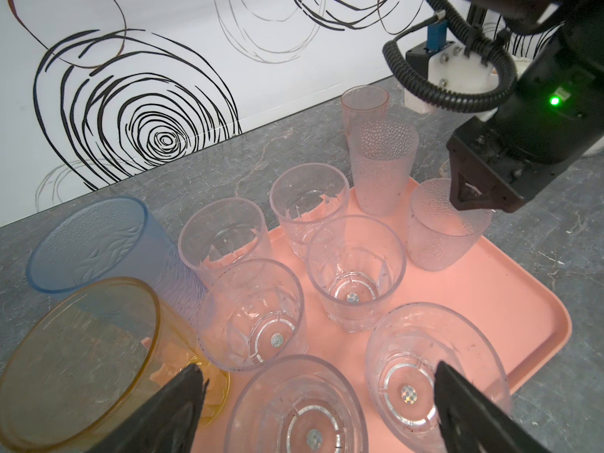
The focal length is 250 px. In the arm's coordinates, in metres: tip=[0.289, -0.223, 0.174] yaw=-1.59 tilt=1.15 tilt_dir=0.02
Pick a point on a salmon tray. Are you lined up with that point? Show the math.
Salmon tray: pixel (509, 313)
Going straight down, the gripper lands at: (333, 420)
Gap right in the image ≈ 0.182 m
Gap up in the image ≈ 0.081 m
Image right, in the arm's axes = (cos(yaw), sin(yaw)) = (cos(-1.59), sin(-1.59)) = (-0.019, -1.000)
Image up, in the arm's axes = (-sin(yaw), cos(yaw)) = (1.000, -0.019)
Move = gap right × image right + gap up × image up = 0.182 × (-0.019, -1.000) + 0.081 × (1.000, -0.019) = (0.078, -0.184) m
New position = tip + move = (0.289, -0.223) + (0.078, -0.184) = (0.367, -0.407) m
Length of the move = √(0.078² + (-0.184)²) = 0.200 m
Lined up (within 0.02 m)? 0.200 ≥ 0.02, so no
